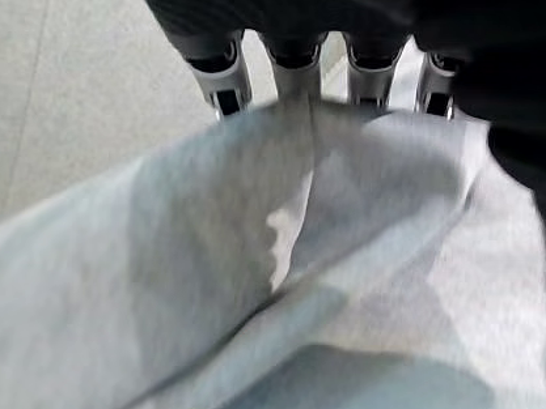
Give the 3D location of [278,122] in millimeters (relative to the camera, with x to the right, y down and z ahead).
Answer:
(2, -28, 140)

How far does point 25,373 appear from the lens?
122 mm

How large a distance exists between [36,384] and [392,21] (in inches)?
5.12

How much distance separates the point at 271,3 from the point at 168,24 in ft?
0.084

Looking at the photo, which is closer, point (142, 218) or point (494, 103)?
point (494, 103)

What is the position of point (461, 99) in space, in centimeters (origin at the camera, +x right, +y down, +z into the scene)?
(3.2, -1.8, 6.6)

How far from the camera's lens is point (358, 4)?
2.80 inches

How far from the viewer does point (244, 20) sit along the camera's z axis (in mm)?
80

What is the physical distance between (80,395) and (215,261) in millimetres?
52

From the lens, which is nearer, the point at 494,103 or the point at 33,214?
the point at 494,103

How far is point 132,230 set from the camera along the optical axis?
0.130 meters

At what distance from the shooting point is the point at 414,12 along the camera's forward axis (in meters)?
0.058

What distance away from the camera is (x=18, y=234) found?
5.03 inches

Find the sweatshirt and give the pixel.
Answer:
[293, 297]

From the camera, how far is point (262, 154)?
138mm

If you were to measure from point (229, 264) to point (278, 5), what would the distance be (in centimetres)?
8.6

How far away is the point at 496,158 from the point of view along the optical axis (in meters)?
0.069
